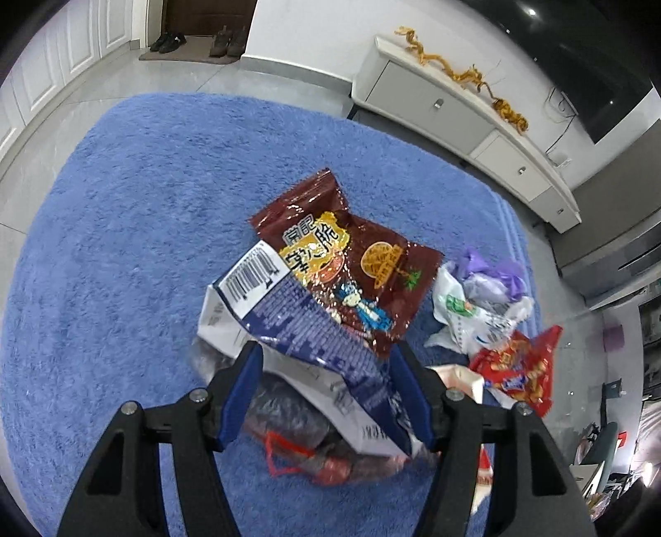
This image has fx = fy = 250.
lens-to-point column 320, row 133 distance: 23 cm
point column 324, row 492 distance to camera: 13 cm
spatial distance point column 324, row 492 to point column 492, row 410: 13 cm
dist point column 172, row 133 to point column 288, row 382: 23 cm
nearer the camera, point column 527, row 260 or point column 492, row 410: point column 492, row 410
